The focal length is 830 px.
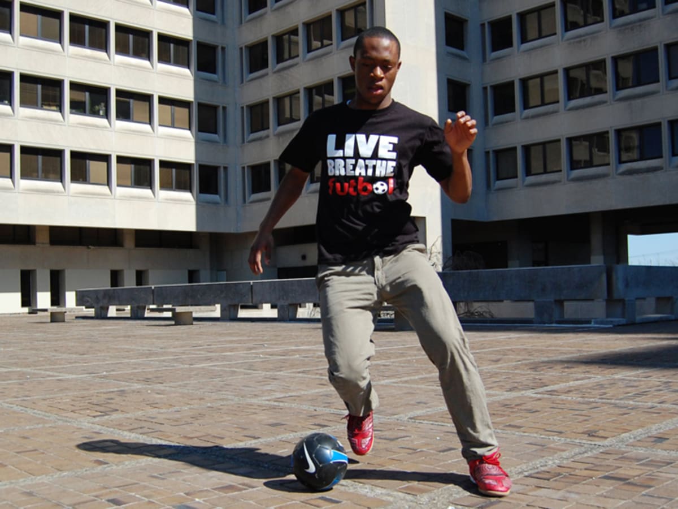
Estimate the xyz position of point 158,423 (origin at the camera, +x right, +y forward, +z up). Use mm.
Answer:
(-1172, 5395, -1095)

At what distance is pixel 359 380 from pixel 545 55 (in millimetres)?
36554

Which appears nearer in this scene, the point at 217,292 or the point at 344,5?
the point at 217,292

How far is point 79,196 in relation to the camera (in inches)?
1521

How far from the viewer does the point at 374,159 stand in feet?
12.4

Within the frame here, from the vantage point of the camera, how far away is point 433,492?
3469 millimetres

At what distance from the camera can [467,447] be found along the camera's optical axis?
3562 millimetres

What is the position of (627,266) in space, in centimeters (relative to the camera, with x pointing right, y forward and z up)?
(556, 1599, -22)

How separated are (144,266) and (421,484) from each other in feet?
137

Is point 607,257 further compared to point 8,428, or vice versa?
point 607,257

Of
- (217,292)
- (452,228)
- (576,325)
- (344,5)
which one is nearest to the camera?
(576,325)

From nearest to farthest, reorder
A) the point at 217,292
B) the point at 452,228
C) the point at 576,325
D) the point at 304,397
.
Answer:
the point at 304,397 → the point at 576,325 → the point at 217,292 → the point at 452,228

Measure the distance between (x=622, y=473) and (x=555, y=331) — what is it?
1082cm

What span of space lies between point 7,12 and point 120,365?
32073 mm

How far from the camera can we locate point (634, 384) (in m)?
6.79

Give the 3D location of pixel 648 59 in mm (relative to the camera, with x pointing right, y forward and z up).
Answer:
(12831, 34469, 8097)

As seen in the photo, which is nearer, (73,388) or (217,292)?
(73,388)

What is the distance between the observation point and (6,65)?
36688 millimetres

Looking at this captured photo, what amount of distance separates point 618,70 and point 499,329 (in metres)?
23.6

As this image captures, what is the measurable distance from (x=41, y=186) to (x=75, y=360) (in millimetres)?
29179

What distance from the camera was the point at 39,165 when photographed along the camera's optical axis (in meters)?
37.6

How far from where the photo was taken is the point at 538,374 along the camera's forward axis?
766cm

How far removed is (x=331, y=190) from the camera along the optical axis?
3.83 metres
